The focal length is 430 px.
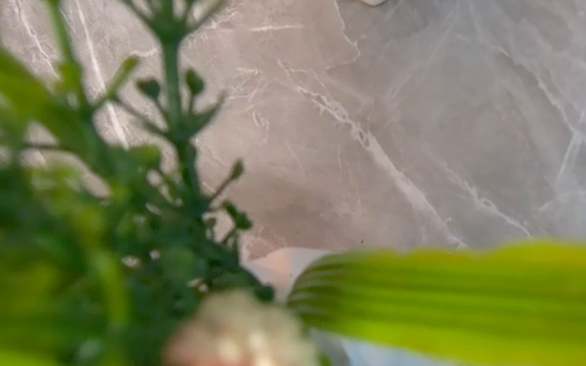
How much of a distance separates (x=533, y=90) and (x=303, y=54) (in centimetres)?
10.6

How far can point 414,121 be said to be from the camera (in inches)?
6.88

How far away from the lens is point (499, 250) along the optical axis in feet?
0.474

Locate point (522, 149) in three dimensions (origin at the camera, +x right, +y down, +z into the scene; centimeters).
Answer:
(8.6, -1.3, 14.8)

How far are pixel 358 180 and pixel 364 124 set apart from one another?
0.023m

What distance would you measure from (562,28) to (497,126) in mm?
42

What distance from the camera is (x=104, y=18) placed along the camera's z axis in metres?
0.294

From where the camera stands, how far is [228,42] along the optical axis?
0.780ft

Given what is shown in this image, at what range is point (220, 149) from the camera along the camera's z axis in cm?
22.9

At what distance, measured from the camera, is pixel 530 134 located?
148 millimetres

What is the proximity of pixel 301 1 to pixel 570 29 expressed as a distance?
12.4 cm

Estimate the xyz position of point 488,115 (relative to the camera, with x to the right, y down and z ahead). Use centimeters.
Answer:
(7.6, -2.5, 15.8)

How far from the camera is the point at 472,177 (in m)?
0.157

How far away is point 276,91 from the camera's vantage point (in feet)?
0.709

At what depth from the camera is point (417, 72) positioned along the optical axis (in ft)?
0.584

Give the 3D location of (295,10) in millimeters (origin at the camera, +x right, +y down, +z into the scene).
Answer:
(4, -76, 219)
